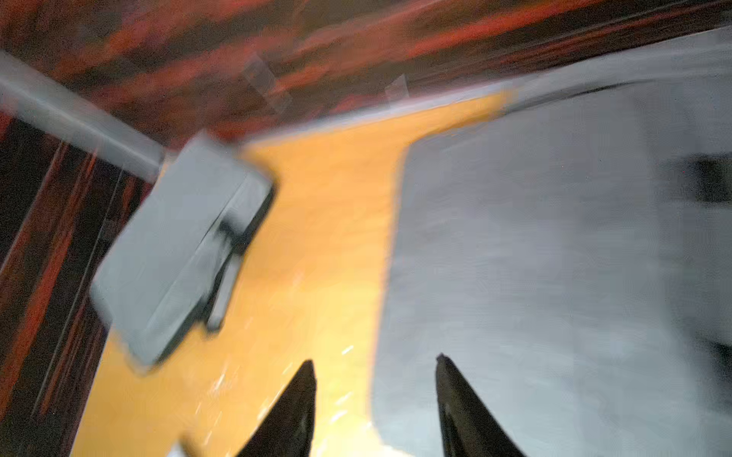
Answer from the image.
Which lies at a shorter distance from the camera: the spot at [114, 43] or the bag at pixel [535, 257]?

the bag at pixel [535, 257]

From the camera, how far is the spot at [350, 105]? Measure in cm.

49.6 centimeters

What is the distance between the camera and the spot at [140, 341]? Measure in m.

0.473 meters

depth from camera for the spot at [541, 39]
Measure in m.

0.360 meters

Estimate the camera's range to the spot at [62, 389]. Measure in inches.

21.2 inches

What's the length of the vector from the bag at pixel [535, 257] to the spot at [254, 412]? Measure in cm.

43.7 centimeters

